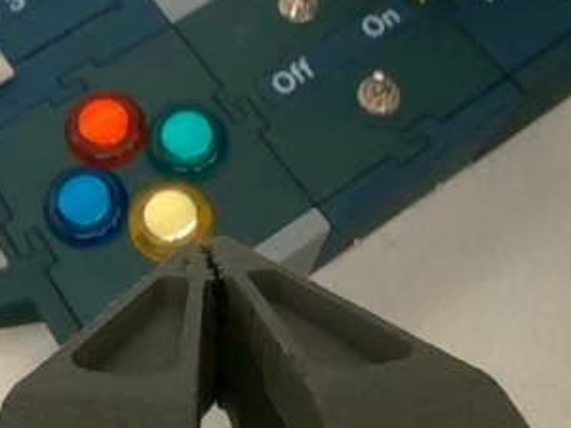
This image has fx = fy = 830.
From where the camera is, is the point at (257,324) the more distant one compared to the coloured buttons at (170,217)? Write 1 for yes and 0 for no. 0
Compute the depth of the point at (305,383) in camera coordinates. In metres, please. 0.088 metres
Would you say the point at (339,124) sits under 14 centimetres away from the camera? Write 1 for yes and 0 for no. 0
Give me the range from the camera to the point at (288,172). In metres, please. 0.331 metres
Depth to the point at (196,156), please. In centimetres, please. 32.0 centimetres
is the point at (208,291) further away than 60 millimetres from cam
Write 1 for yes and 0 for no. 1
